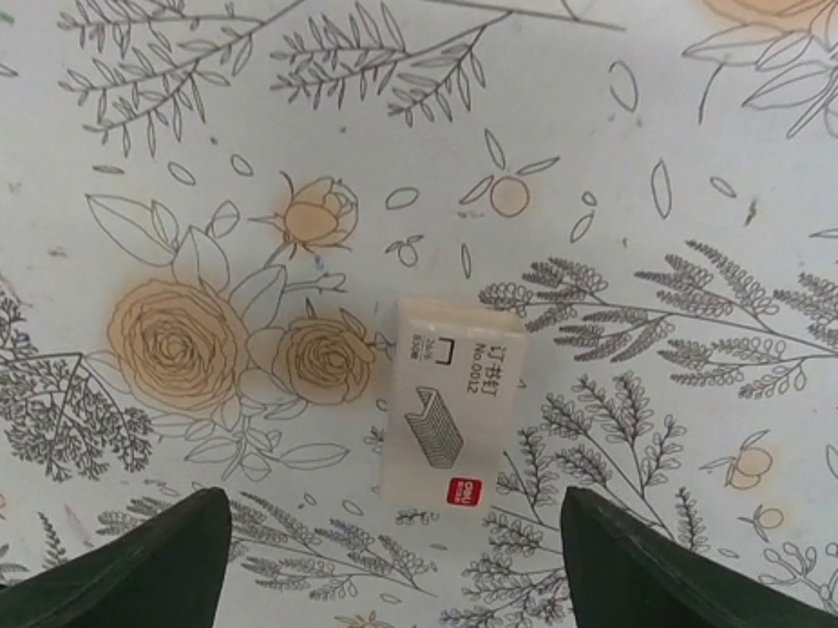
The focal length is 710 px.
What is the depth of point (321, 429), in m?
0.204
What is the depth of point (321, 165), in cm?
17.0
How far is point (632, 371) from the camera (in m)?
0.186
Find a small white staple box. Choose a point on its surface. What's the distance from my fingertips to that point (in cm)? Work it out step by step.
Where the fingertips would meet: at (394, 505), depth ≈ 14.9 cm
Small white staple box: at (442, 400), depth ≈ 17.9 cm
Forward = object depth - fingertip depth = 17.9 - 14.9 = 3.0 cm
Right of the fingertips ≈ 1.2 cm
Down from the fingertips ≈ -2.2 cm
Distance = √(forward² + right² + down²) = √(3.0² + 1.2² + (-2.2)²) = 3.9 cm
